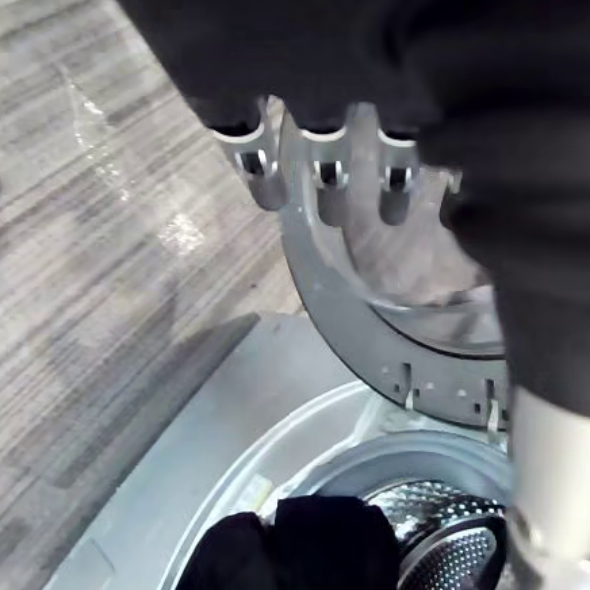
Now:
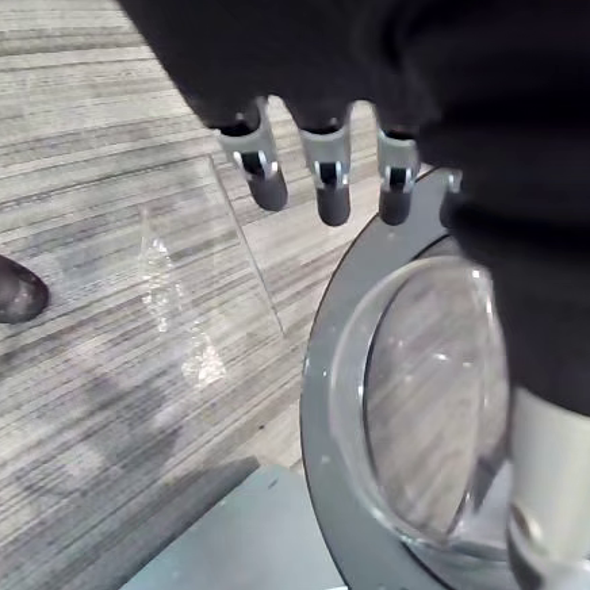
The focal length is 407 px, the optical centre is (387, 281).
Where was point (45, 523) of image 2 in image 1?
[78, 390]
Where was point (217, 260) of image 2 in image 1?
[158, 119]
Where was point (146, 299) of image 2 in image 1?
[99, 170]
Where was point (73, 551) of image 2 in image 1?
[113, 407]
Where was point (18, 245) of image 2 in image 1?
out of view
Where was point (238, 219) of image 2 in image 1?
hidden
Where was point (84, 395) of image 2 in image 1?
[72, 274]
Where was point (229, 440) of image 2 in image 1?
[226, 300]
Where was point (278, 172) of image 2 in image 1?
on the gripper
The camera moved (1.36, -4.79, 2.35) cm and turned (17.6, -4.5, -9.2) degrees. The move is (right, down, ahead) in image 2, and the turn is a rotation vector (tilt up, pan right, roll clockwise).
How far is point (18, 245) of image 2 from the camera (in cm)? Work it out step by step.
In image 1: out of view, so can't triangulate
Depth by eye ≈ 44.5 cm
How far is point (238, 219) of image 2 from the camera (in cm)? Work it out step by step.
In image 1: hidden, so can't triangulate
Depth by eye ≈ 62.9 cm
